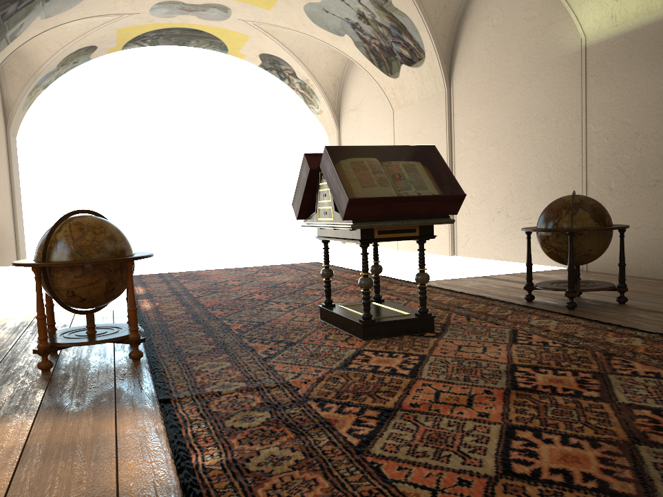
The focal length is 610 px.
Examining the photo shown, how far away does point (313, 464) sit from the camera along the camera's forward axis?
3145mm

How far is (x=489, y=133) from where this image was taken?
14064 millimetres

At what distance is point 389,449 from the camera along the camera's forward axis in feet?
10.8

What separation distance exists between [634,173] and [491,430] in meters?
8.15

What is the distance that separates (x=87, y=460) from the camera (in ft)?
11.0

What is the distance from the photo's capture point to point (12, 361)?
588 centimetres

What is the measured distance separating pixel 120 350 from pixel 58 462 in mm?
2882

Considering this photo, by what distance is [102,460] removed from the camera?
3354mm

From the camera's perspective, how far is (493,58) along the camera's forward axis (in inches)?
542

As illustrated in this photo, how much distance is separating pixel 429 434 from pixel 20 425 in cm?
268

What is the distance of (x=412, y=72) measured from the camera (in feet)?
54.4

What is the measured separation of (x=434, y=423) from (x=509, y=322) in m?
3.28

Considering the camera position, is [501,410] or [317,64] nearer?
[501,410]

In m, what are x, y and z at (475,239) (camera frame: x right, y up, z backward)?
(3.49, 0.21, -14.86)

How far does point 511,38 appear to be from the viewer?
13150mm

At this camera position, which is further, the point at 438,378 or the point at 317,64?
the point at 317,64

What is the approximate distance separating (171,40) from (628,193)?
16811mm

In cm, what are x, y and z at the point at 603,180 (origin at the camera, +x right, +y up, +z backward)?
(478, 120, -1082)

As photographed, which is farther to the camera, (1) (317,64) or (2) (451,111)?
(1) (317,64)

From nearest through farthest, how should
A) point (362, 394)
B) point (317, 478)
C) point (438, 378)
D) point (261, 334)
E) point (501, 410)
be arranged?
point (317, 478) < point (501, 410) < point (362, 394) < point (438, 378) < point (261, 334)

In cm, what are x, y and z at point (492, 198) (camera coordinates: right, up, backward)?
(370, 114, -1410)

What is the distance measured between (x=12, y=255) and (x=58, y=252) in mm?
15489

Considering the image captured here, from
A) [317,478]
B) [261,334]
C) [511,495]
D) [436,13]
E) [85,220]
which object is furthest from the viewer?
[436,13]
